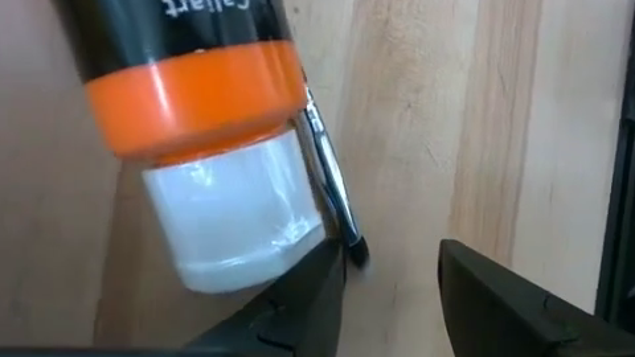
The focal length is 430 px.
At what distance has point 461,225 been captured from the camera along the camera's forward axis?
0.354 feet

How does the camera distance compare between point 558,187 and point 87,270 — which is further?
point 558,187

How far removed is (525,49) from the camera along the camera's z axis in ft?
0.37

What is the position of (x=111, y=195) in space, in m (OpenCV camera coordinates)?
(-0.032, 0.003, 0.070)

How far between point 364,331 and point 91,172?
0.211 feet

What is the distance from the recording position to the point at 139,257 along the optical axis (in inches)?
2.86

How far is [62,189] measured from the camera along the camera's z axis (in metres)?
0.07

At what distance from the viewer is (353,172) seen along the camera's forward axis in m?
0.09

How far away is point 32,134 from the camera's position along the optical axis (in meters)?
0.06

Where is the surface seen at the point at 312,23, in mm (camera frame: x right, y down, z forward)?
(-1, -30, 82)

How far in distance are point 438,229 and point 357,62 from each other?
4.5cm

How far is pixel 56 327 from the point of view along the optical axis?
0.223ft

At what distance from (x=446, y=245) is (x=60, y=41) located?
8.5cm

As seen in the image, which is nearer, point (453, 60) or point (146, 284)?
point (146, 284)

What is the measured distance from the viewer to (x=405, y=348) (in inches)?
4.08

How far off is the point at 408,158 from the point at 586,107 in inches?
2.96

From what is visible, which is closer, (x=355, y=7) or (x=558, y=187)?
(x=355, y=7)
